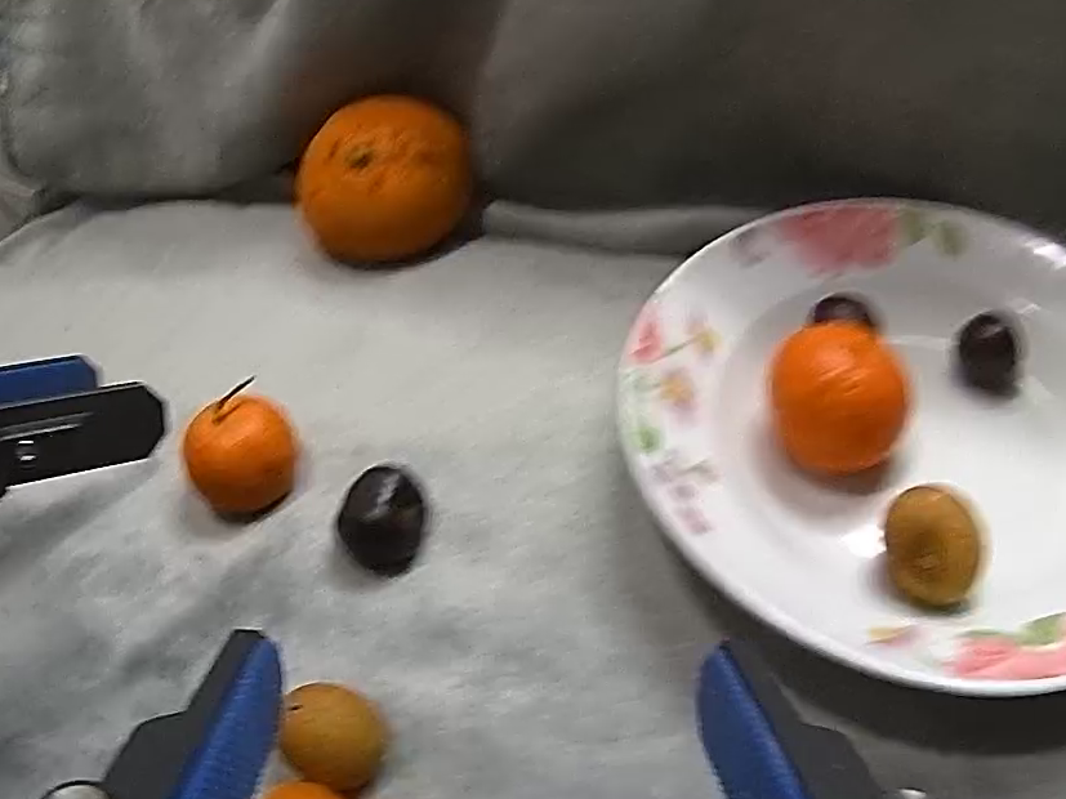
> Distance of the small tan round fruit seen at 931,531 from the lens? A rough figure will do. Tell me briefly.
0.16 m, roughly.
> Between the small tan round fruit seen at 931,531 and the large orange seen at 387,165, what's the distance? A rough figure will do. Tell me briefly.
Roughly 0.23 m.
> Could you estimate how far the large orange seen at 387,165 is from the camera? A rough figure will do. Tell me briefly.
Its depth is about 0.29 m.
